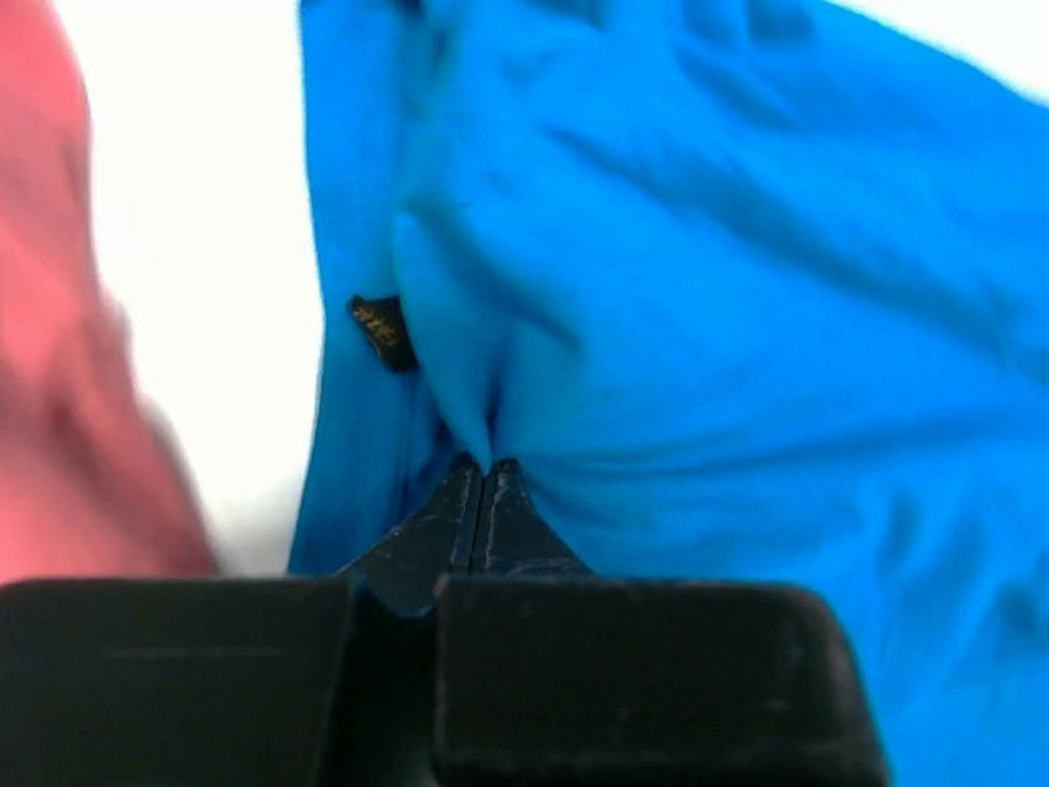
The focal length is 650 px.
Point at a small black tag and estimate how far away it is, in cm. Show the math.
Pixel: (381, 318)
Opposite edges: (372, 300), (393, 371)
Span in the image = sqrt((393 - 372)^2 + (371 - 300)^2) = 74 px
Physical span ≈ 1.5 cm
Distance = focal length * physical span / span in the image = 650 * 1.5 / 74 = 13.2 cm
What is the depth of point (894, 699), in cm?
16.2
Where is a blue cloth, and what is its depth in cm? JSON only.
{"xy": [712, 253], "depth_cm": 15.0}
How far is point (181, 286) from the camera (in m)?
0.140
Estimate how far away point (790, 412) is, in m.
0.153
